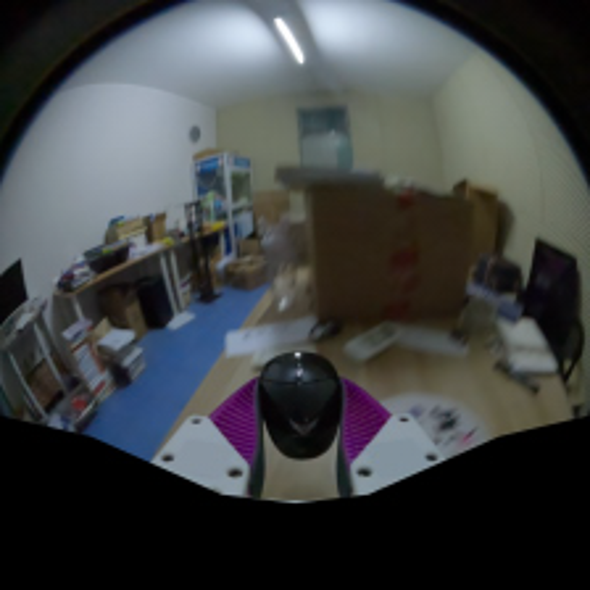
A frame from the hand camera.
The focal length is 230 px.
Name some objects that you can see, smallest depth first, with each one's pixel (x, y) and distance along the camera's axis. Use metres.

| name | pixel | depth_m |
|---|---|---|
| large cardboard box | [377, 254] | 0.475 |
| white paper stack | [117, 341] | 1.247 |
| large cardboard box | [119, 304] | 1.635 |
| black bin | [151, 293] | 1.909 |
| small cardboard box | [156, 225] | 2.154 |
| small cardboard box | [248, 272] | 2.685 |
| small cardboard box | [251, 246] | 3.267 |

